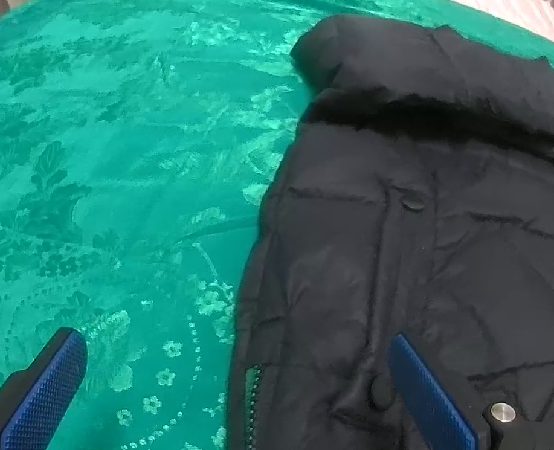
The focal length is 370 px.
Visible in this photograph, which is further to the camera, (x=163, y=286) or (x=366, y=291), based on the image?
(x=163, y=286)

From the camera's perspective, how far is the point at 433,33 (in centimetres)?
33.0

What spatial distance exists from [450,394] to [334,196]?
14.7cm

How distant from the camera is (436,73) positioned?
281 mm

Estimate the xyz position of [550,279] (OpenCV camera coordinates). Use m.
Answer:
(0.163, 0.031, 0.174)

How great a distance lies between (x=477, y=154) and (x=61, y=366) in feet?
0.980

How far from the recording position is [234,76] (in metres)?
0.366

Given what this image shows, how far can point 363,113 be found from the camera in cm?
28.1

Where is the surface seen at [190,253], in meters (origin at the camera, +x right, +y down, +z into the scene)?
(-0.051, 0.017, 0.212)

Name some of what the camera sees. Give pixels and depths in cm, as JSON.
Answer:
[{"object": "jacket", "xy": [481, 250], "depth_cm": 18.7}, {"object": "bedspread", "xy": [28, 165], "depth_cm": 25.2}]

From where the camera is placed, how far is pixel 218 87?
34.6 cm

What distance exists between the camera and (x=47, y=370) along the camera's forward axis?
7.6cm

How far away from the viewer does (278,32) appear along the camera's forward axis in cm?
47.0

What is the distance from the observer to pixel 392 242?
0.611 ft

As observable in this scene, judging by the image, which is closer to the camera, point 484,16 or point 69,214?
point 69,214

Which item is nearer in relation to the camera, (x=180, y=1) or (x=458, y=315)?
(x=458, y=315)

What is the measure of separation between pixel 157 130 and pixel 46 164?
0.318ft

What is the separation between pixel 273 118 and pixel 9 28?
2.108ft
